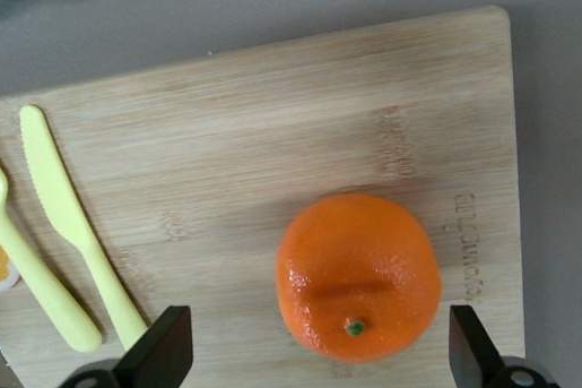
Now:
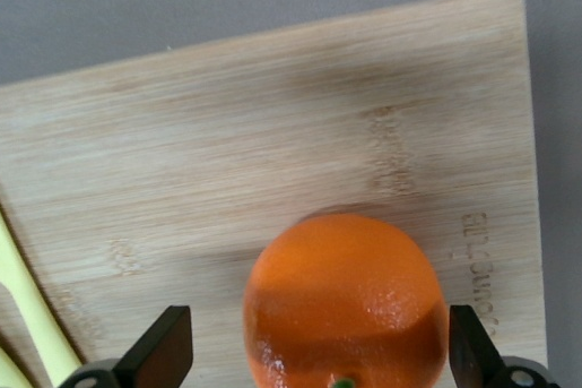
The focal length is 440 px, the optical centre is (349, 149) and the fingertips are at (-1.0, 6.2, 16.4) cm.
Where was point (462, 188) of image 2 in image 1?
[455, 173]
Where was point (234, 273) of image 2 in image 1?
[264, 240]
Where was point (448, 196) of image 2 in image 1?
[442, 179]
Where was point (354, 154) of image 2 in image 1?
[365, 144]
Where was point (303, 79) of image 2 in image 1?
[324, 83]
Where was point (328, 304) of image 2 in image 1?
[345, 265]
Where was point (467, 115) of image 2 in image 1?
[460, 114]
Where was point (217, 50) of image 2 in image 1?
[253, 58]
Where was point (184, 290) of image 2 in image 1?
[222, 253]
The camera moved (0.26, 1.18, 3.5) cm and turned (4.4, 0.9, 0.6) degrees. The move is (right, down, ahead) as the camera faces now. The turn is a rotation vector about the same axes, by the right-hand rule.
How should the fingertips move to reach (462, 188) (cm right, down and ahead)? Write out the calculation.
Same point in image 1: (455, 173)
Lens distortion: small
With the camera's turn undone = (455, 173) rotated by (-4.4, -0.9, -0.6) degrees = (449, 206)
Disparity in y = 206 − 188 = 18 px
Pixels from centre = 206 − 149 = 57 px
Depth = (focal length × move down − pixels from centre × move ahead) / disparity = (440 × 1.18 − 57 × 3.5) / 18 = (519.2 − 199.5) / 18 = 319.7 / 18 = 17.8 cm
Right of the camera = (x − centre x) × depth / focal length = (462 − 349) × 17.8 / 440 = 4.6 cm
Down from the camera = (y − centre y) × depth / focal length = (188 − 149) × 17.8 / 440 = 1.6 cm
From the fingertips = (right, down, depth) − fingertips = (4.6, 1.6, 17.8) − (-1.0, 6.2, 16.4) = (5.6, -4.6, 1.4) cm
Would the fingertips close on that exact spot? no
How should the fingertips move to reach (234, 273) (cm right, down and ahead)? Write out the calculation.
Same point in image 1: (264, 240)
Lens distortion: small
With the camera's turn undone = (264, 240) rotated by (-4.4, -0.9, -0.6) degrees = (256, 277)
Disparity in x = 256 − 234 = 22 px
Pixels from centre = 256 − 349 = -93 px
Depth = (focal length × move right − pixels from centre × move ahead) / disparity = (440 × 0.26 − (-93) × 3.5) / 22 = (114.4 − (-325.5)) / 22 = 439.9 / 22 = 20.0 cm
Right of the camera = (x − centre x) × depth / focal length = (234 − 349) × 20.0 / 440 = -5.2 cm
Down from the camera = (y − centre y) × depth / focal length = (273 − 149) × 20.0 / 440 = 5.6 cm
From the fingertips = (right, down, depth) − fingertips = (-5.2, 5.6, 20.0) − (-1.0, 6.2, 16.4) = (-4.2, -0.6, 3.6) cm
Would the fingertips close on that exact spot? no
